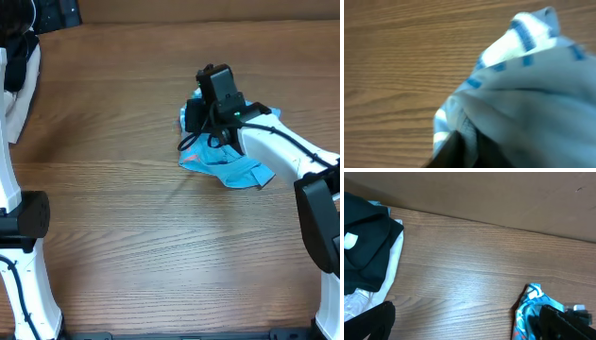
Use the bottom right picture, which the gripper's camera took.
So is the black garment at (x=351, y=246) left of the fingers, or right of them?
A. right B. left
B.

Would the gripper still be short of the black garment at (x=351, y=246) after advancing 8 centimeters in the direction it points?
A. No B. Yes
B.

